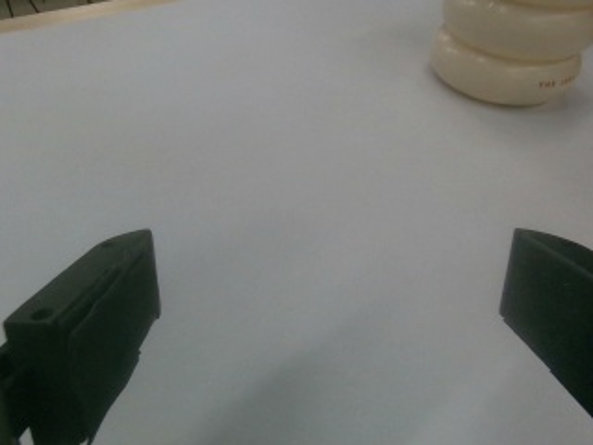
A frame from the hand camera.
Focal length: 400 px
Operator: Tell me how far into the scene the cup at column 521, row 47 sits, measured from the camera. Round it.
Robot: Roughly 0.25 m.
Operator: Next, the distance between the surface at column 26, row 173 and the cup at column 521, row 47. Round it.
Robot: Roughly 0.30 m.
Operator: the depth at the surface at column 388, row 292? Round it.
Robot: Roughly 0.17 m.
